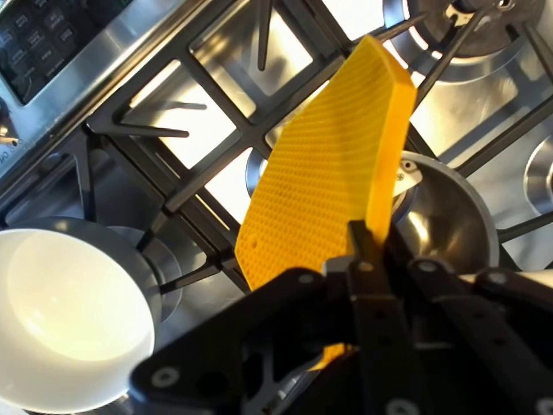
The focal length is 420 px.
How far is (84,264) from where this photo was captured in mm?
408

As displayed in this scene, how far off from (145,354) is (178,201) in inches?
5.47

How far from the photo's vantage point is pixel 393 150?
0.155 metres

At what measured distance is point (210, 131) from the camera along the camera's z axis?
0.439 meters

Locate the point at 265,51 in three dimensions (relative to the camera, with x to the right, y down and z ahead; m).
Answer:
(-0.009, -0.131, 0.354)

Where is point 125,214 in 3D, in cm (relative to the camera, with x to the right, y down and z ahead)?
(-15.5, 0.7, 44.2)

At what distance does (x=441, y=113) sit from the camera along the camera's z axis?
440 millimetres

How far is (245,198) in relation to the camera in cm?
46.0

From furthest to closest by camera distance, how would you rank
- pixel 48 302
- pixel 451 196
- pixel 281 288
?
pixel 48 302, pixel 451 196, pixel 281 288

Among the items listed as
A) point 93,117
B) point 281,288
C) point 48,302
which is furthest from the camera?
point 48,302

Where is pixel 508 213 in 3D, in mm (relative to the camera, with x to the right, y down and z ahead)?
(260, 7, 464)

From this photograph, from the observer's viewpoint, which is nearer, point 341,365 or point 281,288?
point 341,365

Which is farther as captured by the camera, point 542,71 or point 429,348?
point 542,71

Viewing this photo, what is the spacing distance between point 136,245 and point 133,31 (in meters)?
0.192

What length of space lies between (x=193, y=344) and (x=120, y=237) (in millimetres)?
303

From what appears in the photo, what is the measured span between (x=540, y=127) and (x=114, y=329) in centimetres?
48.4

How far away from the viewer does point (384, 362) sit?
80mm

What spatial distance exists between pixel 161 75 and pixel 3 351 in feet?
0.953

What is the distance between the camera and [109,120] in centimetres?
37.2

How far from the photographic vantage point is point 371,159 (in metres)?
0.160

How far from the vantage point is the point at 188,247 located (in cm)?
43.9

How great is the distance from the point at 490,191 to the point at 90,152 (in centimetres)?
41.0

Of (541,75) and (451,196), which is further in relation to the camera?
(541,75)
